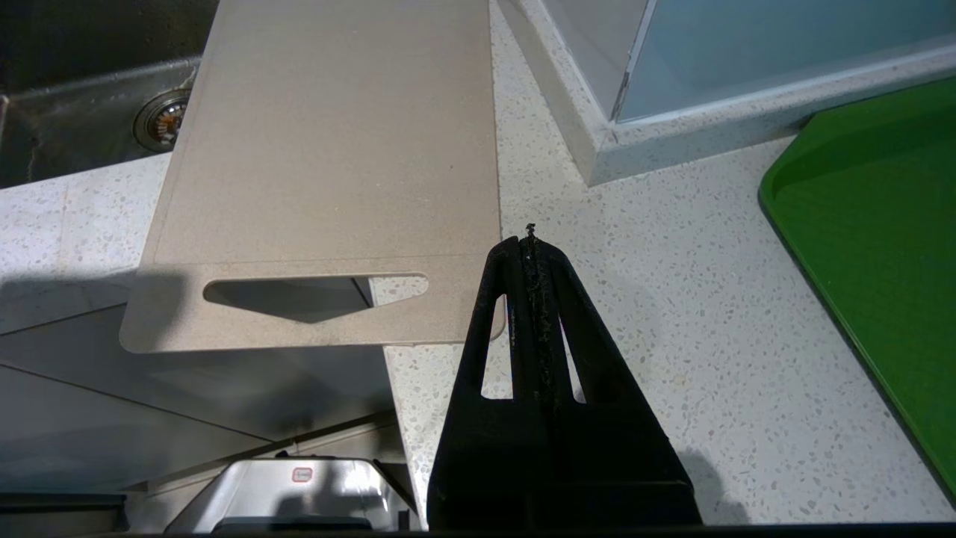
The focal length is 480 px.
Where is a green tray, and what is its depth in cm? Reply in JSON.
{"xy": [857, 187], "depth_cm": 37.2}
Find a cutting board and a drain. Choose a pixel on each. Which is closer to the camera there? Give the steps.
Cutting board: at (333, 172), depth ≈ 37.7 cm
Drain: at (157, 122), depth ≈ 66.8 cm
Comparison: 37.7 < 66.8
Answer: cutting board
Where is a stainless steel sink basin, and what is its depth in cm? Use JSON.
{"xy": [98, 54], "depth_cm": 66.2}
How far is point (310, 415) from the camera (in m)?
0.931
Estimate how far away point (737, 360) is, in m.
0.315
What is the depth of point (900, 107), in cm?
36.8
